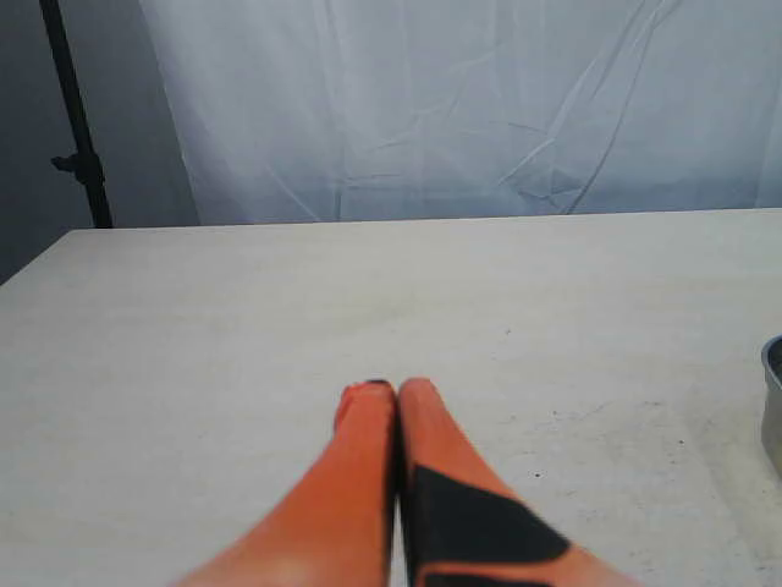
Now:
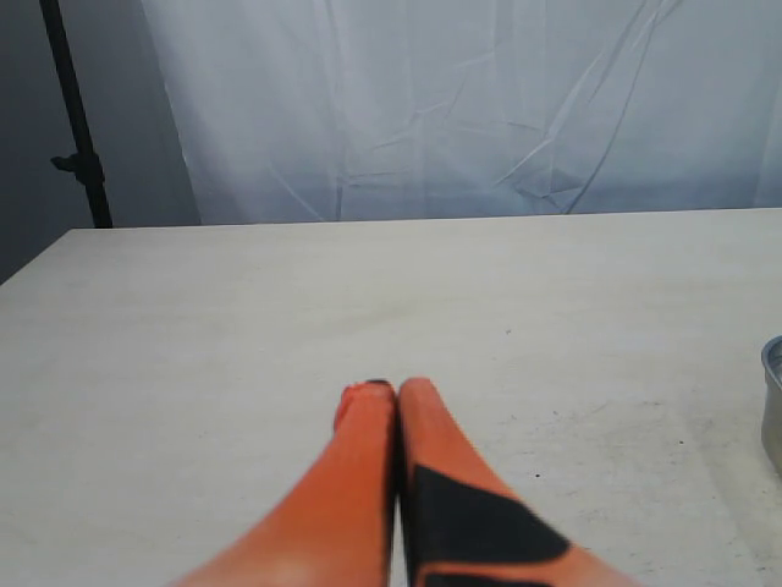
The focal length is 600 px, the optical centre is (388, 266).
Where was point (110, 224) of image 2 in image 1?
[110, 224]
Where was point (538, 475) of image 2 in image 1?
[538, 474]
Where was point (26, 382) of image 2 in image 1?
[25, 382]
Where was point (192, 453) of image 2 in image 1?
[191, 452]
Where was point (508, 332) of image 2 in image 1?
[508, 332]
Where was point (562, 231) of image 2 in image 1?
[562, 232]
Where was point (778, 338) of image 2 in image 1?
[778, 337]
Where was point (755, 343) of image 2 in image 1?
[755, 343]
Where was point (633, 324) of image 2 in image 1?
[633, 324]
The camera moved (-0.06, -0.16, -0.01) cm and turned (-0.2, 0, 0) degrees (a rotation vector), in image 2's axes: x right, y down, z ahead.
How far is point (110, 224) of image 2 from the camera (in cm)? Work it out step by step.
Match in image 1: (110, 224)
Lens distortion: small
Corrected for the turn = (110, 224) rotated by (0.2, 0, 0) degrees = (110, 222)
Parallax in y = 222 - 224 = -2 px, too small to triangulate
Depth by eye ≈ 77.7 cm
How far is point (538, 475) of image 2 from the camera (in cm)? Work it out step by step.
Match in image 1: (538, 474)
Lens distortion: small
Corrected for the turn = (538, 474) rotated by (0.2, 0, 0) degrees = (538, 472)
Parallax in y = 472 - 475 = -3 px, too small to triangulate
Depth by eye ≈ 35.8 cm
